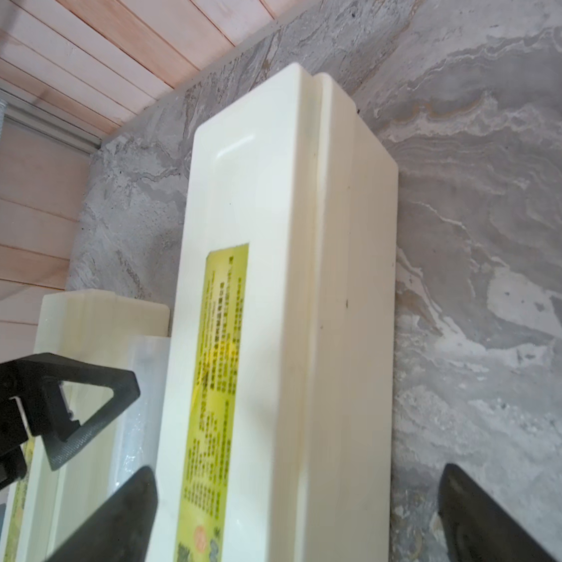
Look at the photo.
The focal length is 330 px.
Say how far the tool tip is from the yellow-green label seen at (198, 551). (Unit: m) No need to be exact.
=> ~0.07 meters
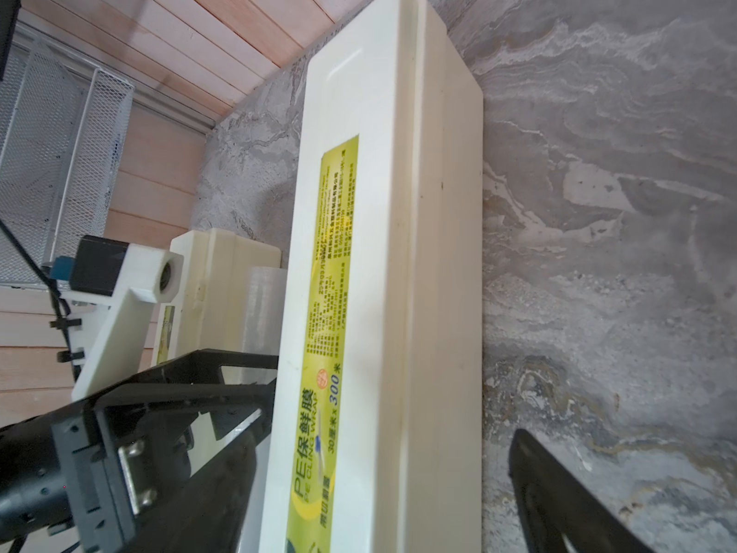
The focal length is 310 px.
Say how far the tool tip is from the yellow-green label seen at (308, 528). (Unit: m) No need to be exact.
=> ~0.07 meters
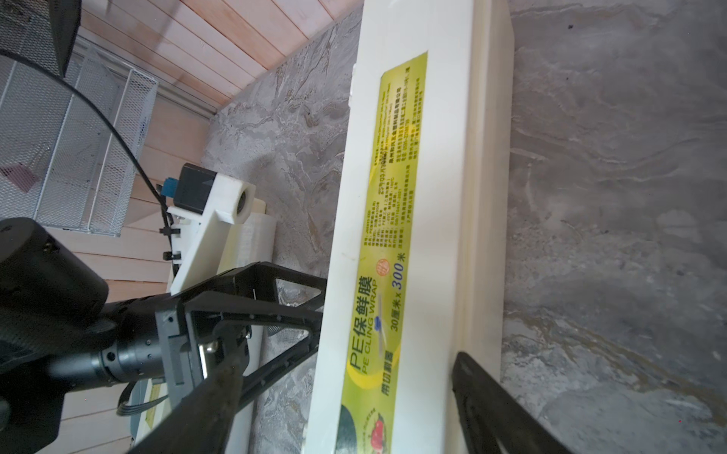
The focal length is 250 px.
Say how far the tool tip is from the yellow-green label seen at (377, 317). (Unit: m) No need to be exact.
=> ~0.03 meters
